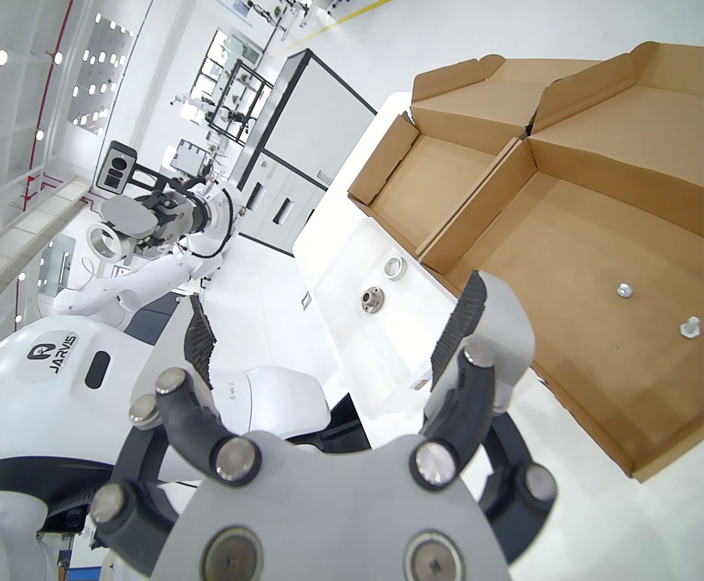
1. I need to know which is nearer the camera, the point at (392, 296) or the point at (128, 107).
It's the point at (392, 296).
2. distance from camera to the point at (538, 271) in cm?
Approximately 32.6 cm.
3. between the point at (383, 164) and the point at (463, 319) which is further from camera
The point at (383, 164), by depth.
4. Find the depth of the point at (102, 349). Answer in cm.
That's 42.0 cm.
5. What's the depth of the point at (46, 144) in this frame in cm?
About 440.0 cm from the camera.
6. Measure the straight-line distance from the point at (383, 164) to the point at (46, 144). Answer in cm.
Just about 689.8 cm.
